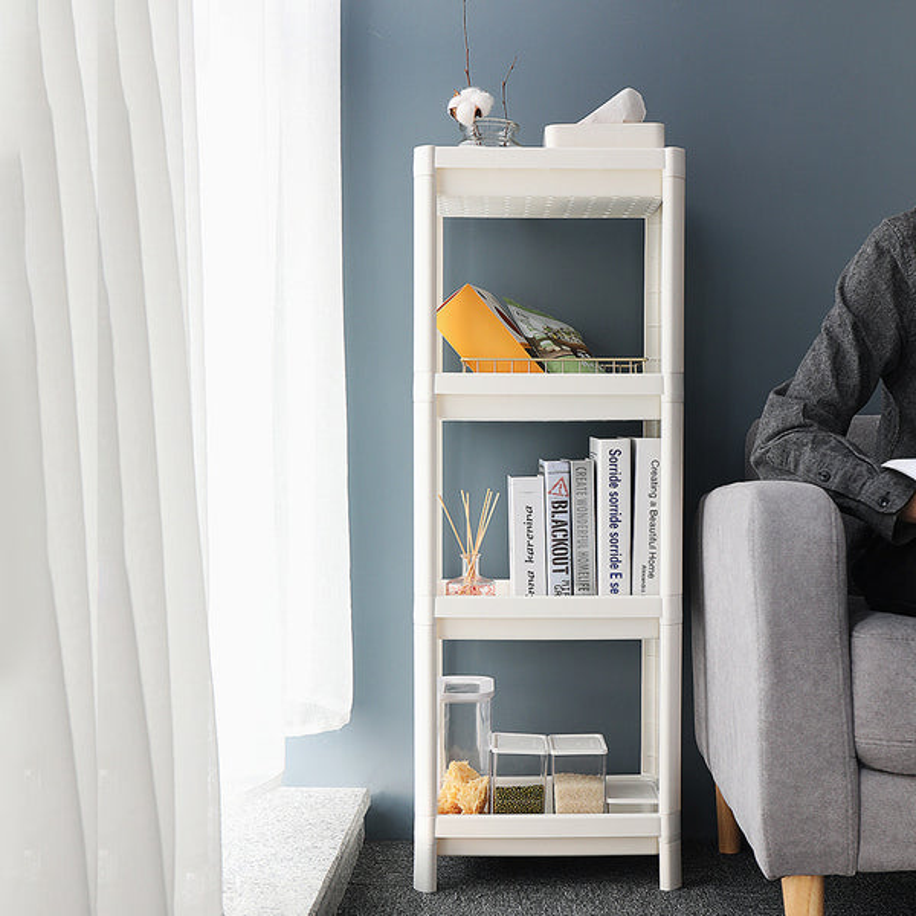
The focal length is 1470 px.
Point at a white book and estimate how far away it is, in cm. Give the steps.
Pixel: (612, 513)
Endpoints: (611, 438), (614, 594)
Apparent span = sqrt((614 - 611)^2 + (594 - 438)^2) = 156 px
Actual span ≈ 21.0 cm
Distance = focal length * actual span / apparent span = 1470 * 21.0 / 156 = 197.9 cm
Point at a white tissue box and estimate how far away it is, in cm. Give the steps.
Pixel: (605, 135)
Endpoints: (544, 135), (663, 135)
Apparent span = 663 - 544 = 119 px
Actual span ≈ 16.0 cm
Distance = focal length * actual span / apparent span = 1470 * 16.0 / 119 = 197.6 cm
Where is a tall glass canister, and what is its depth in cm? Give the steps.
Pixel: (464, 721)
Endpoints: (440, 785), (466, 675)
Apparent span = sqrt((466 - 440)^2 + (785 - 675)^2) = 113 px
Actual span ≈ 15.7 cm
Distance = focal length * actual span / apparent span = 1470 * 15.7 / 113 = 204.2 cm
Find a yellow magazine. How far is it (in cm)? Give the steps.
Pixel: (484, 333)
Endpoints: (446, 299), (542, 371)
Apparent span = sqrt((542 - 446)^2 + (371 - 299)^2) = 120 px
Actual span ≈ 16.4 cm
Distance = focal length * actual span / apparent span = 1470 * 16.4 / 120 = 200.9 cm
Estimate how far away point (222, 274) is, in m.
1.667
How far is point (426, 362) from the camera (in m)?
1.947
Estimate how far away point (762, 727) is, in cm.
170.9
